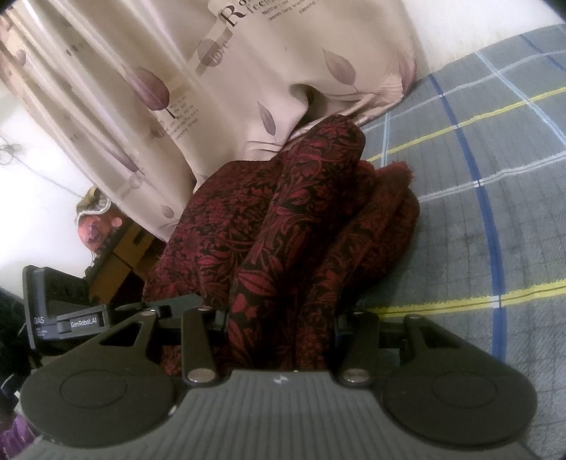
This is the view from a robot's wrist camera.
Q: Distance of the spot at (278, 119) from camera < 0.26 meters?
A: no
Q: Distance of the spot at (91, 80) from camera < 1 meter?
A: yes
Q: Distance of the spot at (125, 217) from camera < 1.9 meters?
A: yes
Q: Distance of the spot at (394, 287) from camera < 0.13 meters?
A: no
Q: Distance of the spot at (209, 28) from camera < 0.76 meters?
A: yes
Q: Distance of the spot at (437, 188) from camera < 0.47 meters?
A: yes
